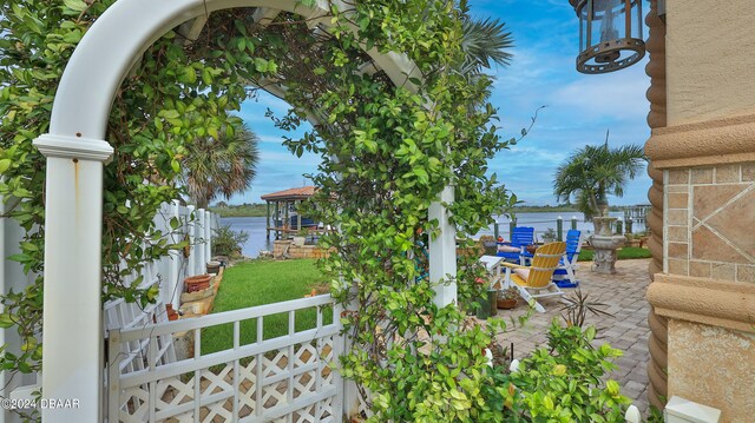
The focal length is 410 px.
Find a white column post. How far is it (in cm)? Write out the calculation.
Location: (444, 250)
Opposite edges: (444, 189), (444, 305)
Size in the image = 305 - 189 = 116 px
Actual size: about 66.7 cm
Depth = focal length * actual size / size in the image = 410 * 66.7 / 116 = 235.8 cm
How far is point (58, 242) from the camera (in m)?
1.759
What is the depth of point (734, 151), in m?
1.928
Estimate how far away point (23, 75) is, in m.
1.773
